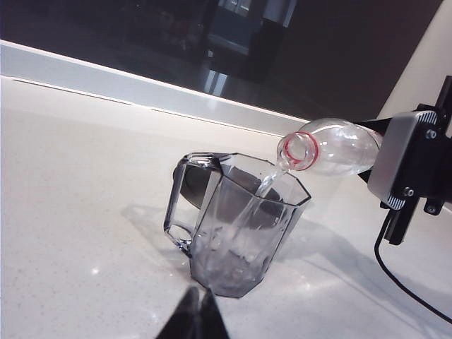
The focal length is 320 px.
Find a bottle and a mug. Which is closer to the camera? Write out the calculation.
Bottle: at (330, 146), depth: about 27.7 cm
Mug: at (229, 229), depth: about 24.4 cm
Compare the depths: 24.4 < 27.7
Closer: mug
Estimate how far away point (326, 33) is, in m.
0.761
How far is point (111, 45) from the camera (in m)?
0.597
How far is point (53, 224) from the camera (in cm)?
27.8
